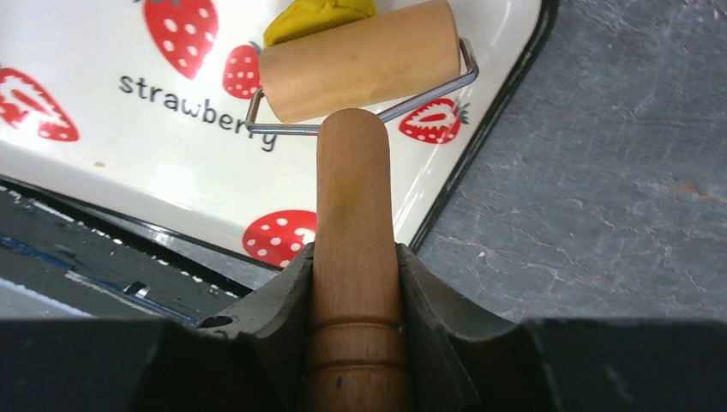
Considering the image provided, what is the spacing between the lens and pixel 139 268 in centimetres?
33.7

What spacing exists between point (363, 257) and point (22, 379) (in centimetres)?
8.3

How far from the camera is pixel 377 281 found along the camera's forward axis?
0.10 m

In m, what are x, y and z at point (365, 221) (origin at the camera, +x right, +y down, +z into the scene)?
(0.001, 0.004, 0.115)

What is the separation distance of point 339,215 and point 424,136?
0.15 metres

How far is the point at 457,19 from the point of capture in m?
0.21

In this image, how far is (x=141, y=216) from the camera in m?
0.30

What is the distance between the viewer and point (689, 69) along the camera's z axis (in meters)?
0.21

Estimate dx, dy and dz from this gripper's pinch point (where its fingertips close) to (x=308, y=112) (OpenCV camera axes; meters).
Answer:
(-0.026, -0.065, 0.036)

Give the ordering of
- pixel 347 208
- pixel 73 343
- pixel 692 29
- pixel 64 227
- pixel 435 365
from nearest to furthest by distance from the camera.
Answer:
pixel 73 343
pixel 435 365
pixel 347 208
pixel 692 29
pixel 64 227

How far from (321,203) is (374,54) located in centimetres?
8.3

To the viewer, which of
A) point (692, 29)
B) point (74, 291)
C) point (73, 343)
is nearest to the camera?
point (73, 343)

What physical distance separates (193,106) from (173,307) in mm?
213

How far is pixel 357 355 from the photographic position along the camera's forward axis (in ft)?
0.30

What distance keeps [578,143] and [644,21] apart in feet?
0.24

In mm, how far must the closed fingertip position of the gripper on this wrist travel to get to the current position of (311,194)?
135

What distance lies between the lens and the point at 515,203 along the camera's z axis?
0.884 feet

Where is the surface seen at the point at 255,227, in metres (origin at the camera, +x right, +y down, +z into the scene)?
(-0.085, 0.016, 0.298)

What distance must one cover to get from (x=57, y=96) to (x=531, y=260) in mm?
367

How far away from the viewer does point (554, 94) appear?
0.23 metres

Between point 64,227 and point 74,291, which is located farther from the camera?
point 74,291

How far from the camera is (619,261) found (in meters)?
0.29

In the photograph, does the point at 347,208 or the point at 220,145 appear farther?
the point at 220,145

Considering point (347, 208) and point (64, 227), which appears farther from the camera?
point (64, 227)

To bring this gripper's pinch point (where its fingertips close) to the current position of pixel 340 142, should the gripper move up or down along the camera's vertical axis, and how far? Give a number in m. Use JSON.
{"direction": "up", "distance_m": 0.040}

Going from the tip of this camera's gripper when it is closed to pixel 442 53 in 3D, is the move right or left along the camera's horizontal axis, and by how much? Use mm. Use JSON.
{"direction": "right", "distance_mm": 37}

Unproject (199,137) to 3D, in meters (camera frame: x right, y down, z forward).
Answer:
(-0.115, -0.049, 0.260)
